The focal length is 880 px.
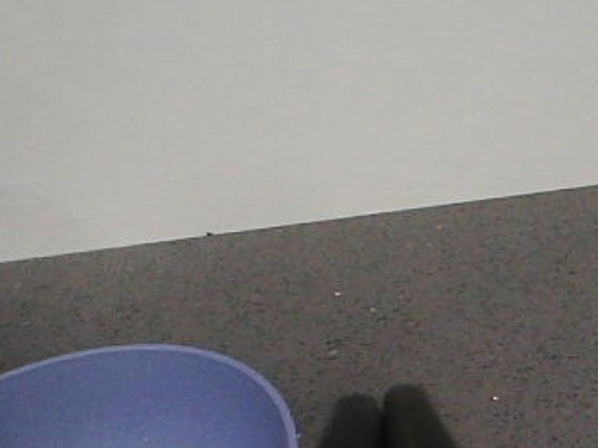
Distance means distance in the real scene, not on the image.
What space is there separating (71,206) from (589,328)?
13.12 inches

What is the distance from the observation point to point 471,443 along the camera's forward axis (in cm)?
37.0

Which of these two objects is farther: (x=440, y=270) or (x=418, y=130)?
(x=418, y=130)

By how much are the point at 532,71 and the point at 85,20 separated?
0.271m

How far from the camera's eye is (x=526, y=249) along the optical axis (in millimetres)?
506

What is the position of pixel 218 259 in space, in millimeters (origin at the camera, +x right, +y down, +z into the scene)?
(-49, 22, 552)

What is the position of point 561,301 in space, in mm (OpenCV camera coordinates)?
(138, 41, 455)

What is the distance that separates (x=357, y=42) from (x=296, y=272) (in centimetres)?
14.5

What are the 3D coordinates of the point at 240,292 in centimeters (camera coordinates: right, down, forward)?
(-3.3, 3.9, 51.2)

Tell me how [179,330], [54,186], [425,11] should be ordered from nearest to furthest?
[179,330] → [425,11] → [54,186]

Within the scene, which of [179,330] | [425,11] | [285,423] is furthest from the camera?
[425,11]

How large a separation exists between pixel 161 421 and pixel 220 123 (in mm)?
264

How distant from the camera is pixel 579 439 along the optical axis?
36.1cm

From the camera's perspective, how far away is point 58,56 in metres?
0.542

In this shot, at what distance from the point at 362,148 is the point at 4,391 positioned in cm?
29.3

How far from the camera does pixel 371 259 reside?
52.3 cm

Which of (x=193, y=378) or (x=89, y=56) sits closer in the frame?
(x=193, y=378)

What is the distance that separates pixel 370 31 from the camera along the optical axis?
1.747ft

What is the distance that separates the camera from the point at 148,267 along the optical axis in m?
0.556

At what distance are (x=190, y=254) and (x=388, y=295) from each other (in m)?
0.142

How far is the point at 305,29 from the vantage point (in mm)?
532

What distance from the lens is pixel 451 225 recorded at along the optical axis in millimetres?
544

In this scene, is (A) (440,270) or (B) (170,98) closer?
(A) (440,270)
